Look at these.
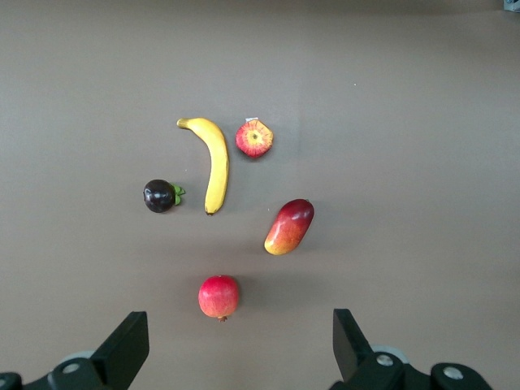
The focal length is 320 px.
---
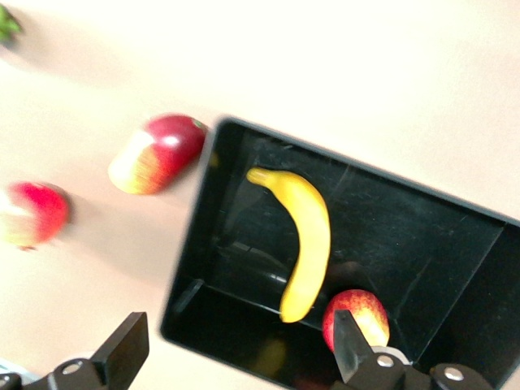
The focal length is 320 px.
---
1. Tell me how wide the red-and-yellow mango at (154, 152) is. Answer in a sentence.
The true width of the red-and-yellow mango at (154, 152) is 0.061 meters.
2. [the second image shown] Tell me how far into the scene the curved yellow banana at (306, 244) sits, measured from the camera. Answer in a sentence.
From where the picture was taken, the curved yellow banana at (306, 244) is about 0.337 meters away.
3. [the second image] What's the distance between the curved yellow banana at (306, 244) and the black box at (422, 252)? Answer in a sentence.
As the crow flies, the curved yellow banana at (306, 244) to the black box at (422, 252) is 0.139 meters.
